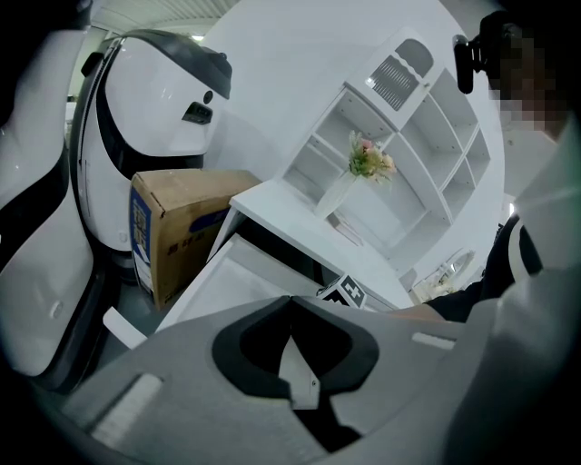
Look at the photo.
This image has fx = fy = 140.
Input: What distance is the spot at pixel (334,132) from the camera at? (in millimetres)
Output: Approx. 666 mm.
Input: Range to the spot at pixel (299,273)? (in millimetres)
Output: Approx. 417 mm.
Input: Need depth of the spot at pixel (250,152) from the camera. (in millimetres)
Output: Approx. 778 mm.
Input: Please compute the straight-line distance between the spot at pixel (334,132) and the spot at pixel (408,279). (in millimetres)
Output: Approx. 1422 mm.
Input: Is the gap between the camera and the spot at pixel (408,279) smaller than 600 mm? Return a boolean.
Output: False
